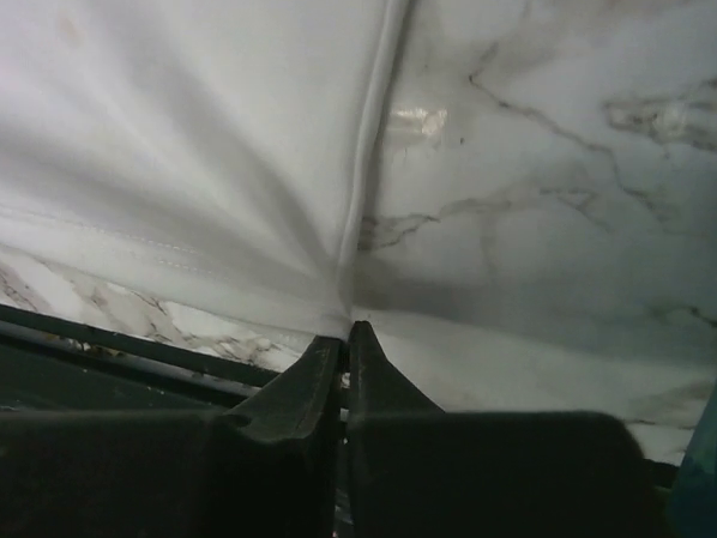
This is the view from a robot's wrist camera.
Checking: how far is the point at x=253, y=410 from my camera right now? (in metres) 0.08 m
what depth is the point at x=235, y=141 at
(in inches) 6 in
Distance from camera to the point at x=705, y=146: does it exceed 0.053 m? yep
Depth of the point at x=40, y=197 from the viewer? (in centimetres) 20 cm
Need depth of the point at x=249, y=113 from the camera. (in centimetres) 14 cm
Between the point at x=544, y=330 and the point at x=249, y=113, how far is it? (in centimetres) 11 cm
